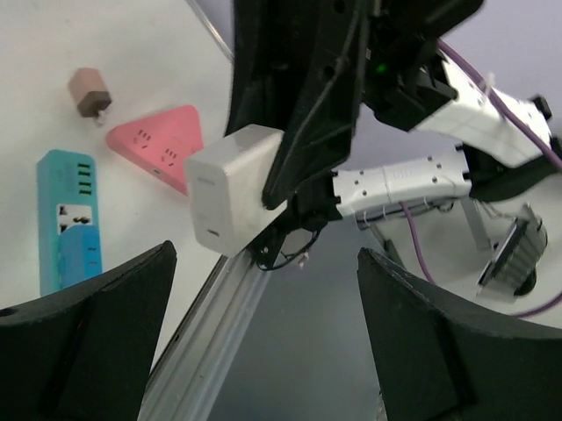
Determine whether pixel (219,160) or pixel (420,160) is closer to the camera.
pixel (219,160)

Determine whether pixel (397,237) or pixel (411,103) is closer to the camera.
pixel (411,103)

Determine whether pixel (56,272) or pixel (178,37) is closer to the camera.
pixel (56,272)

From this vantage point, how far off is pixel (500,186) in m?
0.453

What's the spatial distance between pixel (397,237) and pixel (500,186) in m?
0.618

